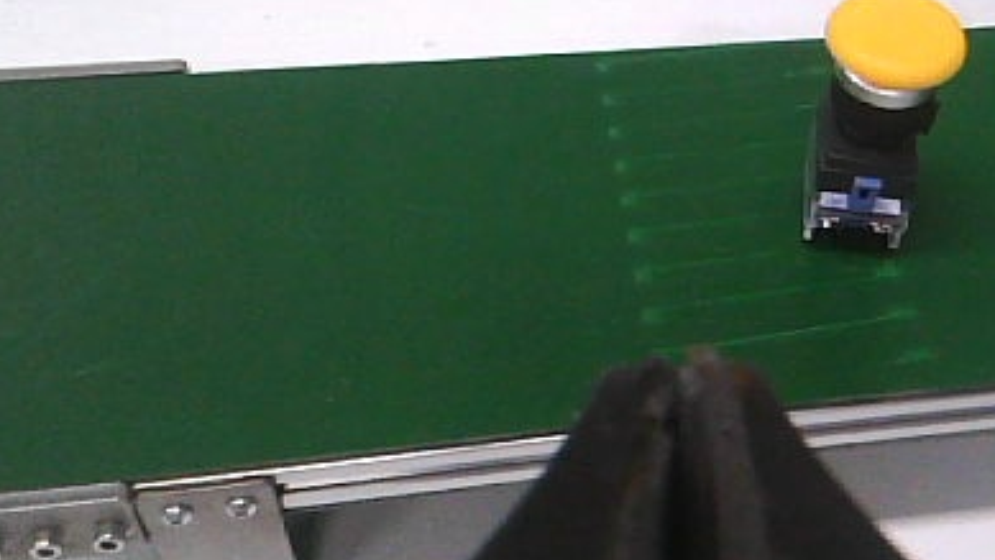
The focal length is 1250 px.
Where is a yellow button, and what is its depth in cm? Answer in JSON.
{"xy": [891, 37], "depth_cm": 33.2}
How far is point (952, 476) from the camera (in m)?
0.407
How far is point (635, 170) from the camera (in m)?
0.396
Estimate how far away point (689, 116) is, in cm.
41.4
